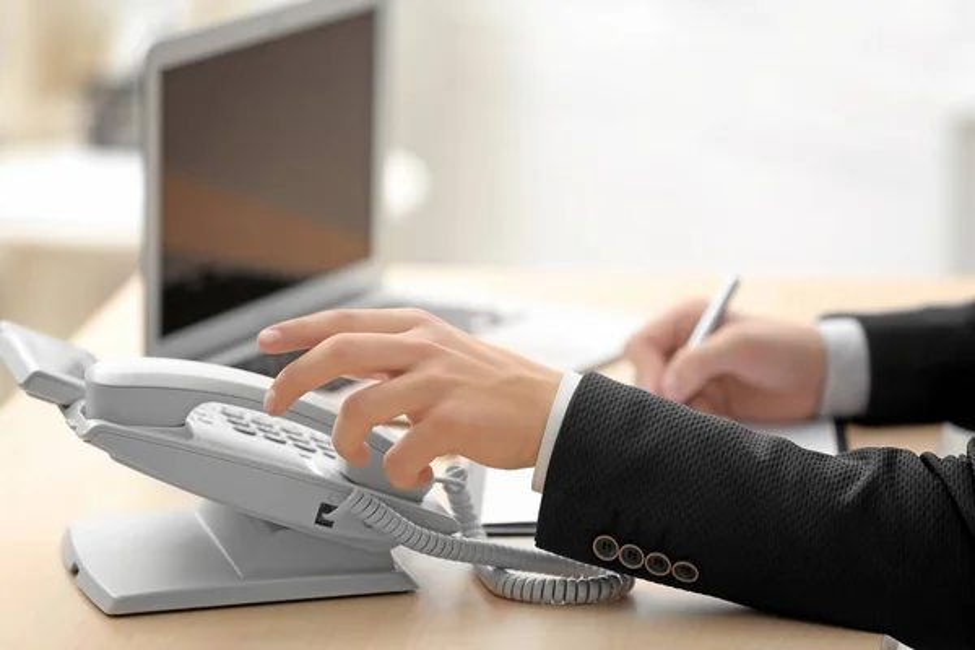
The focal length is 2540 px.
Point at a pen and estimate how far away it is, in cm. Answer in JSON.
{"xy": [714, 312], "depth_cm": 178.9}
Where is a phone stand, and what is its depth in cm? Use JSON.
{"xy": [215, 563], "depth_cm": 144.8}
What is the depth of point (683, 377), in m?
1.74
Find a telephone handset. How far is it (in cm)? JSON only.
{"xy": [225, 387], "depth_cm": 142.0}
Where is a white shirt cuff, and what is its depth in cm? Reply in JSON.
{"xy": [553, 428], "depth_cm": 141.3}
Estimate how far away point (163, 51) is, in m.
1.72
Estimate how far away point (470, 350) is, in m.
1.43
